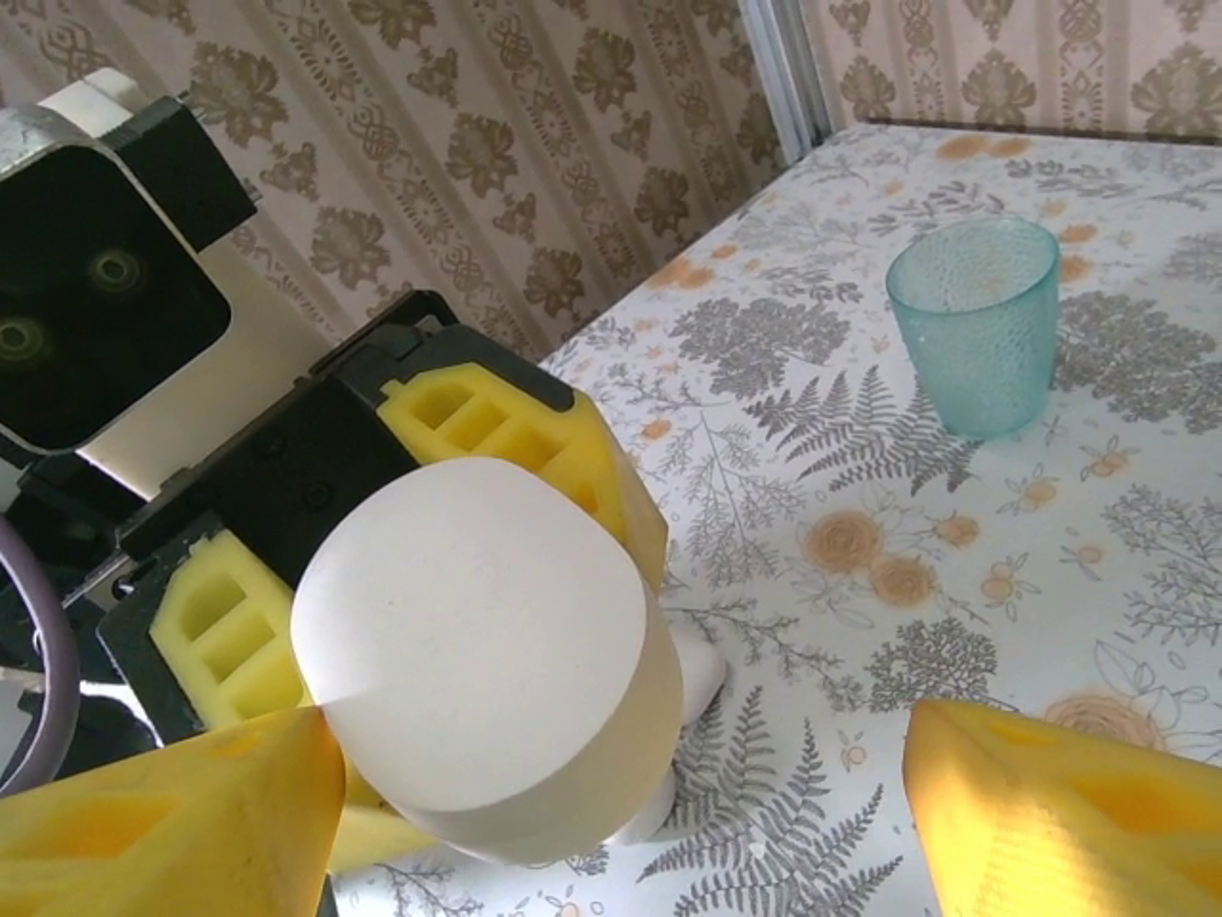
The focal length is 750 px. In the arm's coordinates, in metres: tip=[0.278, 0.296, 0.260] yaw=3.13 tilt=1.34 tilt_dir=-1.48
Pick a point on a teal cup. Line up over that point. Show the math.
Teal cup: pixel (974, 321)
Going straight down, the gripper lands at: (626, 742)
Gap right in the image ≈ 0.118 m
Gap up in the image ≈ 0.247 m
Image right, in the arm's axes = (cos(yaw), sin(yaw)) = (cos(3.13), sin(3.13)) = (-1.000, 0.012)
Image up, in the arm's axes = (-sin(yaw), cos(yaw)) = (-0.012, -1.000)
Move = gap right * image right + gap up * image up = 0.118 * (-1.000, 0.012) + 0.247 * (-0.012, -1.000) = (-0.121, -0.246) m
New position = tip + move = (0.278, 0.296) + (-0.121, -0.246) = (0.157, 0.050) m
Length of the move = sqrt((-0.121)^2 + (-0.246)^2) = 0.274 m
Already lined up (within 0.02 m)? 0.274 >= 0.02, so no
